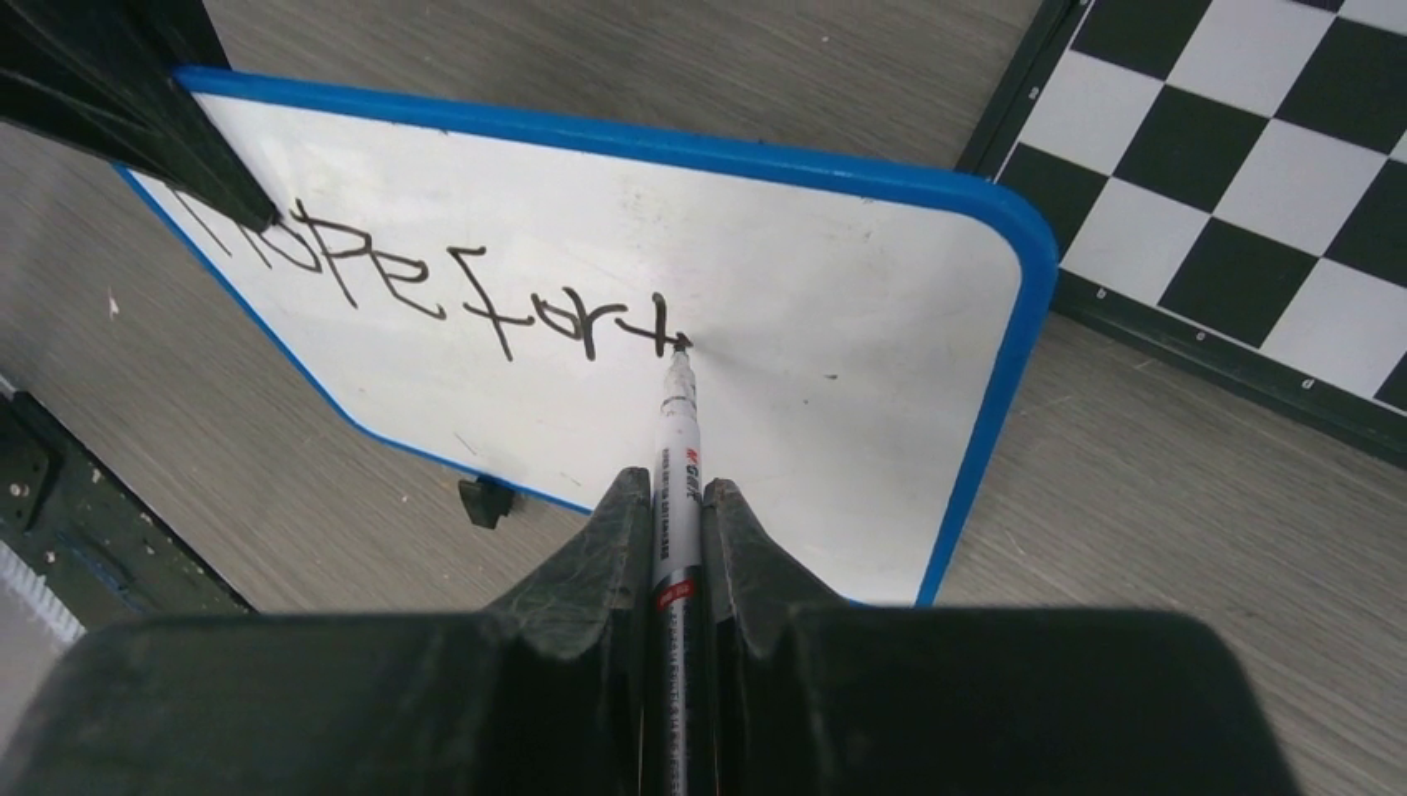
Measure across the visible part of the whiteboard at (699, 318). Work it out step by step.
True span ≈ 22.7 cm
Opposite edges: (254, 174), (1002, 417)
Span in the image = √((1002 − 254)² + (417 − 174)²) = 786 px
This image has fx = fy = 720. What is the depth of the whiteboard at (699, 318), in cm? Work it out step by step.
Distance = focal length × true span / span in the image = 720 × 22.7 / 786 = 20.8 cm
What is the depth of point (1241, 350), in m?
0.25
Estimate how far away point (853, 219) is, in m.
0.15
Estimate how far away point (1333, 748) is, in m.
0.26
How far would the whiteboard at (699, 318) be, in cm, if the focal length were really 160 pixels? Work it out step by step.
Distance = focal length × true span / span in the image = 160 × 22.7 / 786 = 4.6 cm
